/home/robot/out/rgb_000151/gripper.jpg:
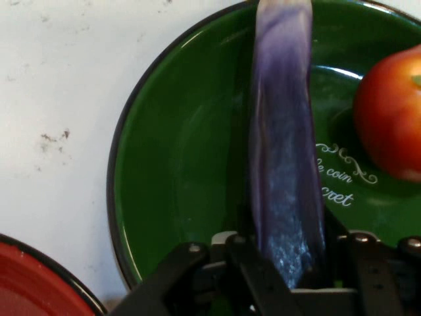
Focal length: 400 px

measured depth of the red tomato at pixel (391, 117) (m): 0.196
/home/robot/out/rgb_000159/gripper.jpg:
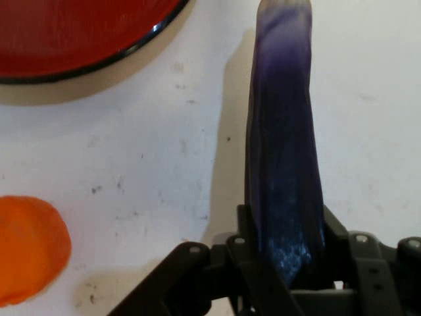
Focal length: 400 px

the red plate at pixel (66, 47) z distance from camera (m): 0.267
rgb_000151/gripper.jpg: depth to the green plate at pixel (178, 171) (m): 0.235
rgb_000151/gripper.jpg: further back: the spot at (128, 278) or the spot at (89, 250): spot at (89, 250)
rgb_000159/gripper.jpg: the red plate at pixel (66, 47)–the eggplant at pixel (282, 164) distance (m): 0.181
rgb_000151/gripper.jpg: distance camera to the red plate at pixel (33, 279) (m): 0.191
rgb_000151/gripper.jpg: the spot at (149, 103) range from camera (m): 0.224
